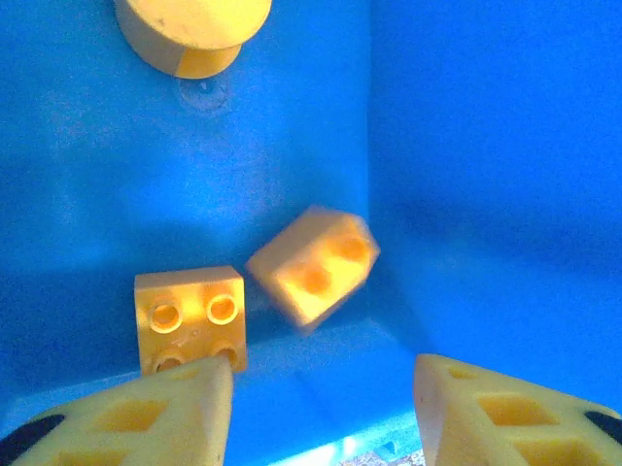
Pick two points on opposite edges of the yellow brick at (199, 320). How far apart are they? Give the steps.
Real span ~ 3.1 cm
Opposite edges: (136, 323), (244, 318)
Span in pixels = sqrt((244 - 136)**2 + (323 - 318)**2) = 108 px
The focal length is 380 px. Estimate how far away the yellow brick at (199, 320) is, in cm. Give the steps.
Depth = focal length * real span / span in pixels = 380 * 3.1 / 108 = 10.9 cm
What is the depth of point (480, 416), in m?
0.06
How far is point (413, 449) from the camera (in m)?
0.11
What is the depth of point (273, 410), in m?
0.11
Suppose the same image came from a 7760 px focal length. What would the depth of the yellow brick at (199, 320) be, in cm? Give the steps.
Depth = focal length * real span / span in pixels = 7760 * 3.1 / 108 = 222.7 cm
